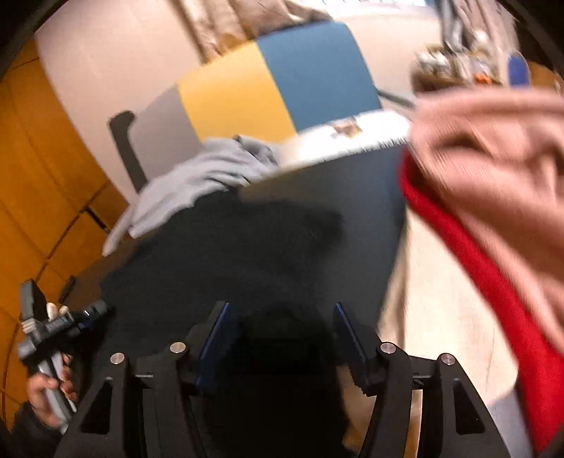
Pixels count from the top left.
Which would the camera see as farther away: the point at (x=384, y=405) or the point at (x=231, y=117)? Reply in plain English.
I think the point at (x=231, y=117).

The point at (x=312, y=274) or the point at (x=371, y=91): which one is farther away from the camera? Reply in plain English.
Farther: the point at (x=371, y=91)

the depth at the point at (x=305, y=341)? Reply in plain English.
The point at (x=305, y=341) sits about 15.9 cm away.

